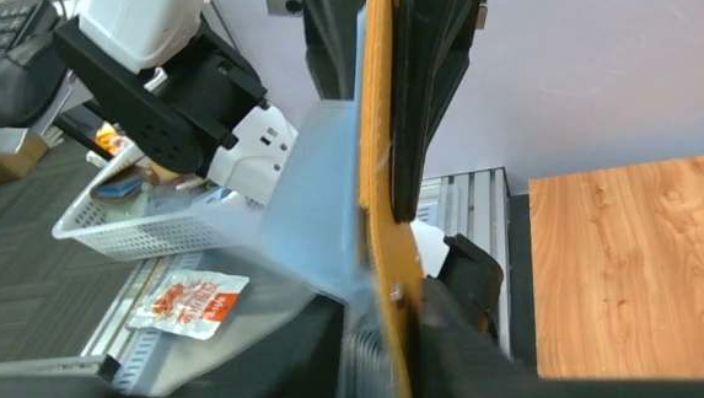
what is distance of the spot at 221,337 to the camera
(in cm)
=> approx. 68.0 centimetres
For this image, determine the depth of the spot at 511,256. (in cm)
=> approx. 61.6 centimetres
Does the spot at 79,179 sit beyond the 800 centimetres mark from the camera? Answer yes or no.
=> no
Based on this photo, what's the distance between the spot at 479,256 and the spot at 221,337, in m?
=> approx. 0.386 metres
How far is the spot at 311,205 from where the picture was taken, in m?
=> approx. 0.124 metres
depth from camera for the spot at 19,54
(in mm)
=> approx. 471 millimetres
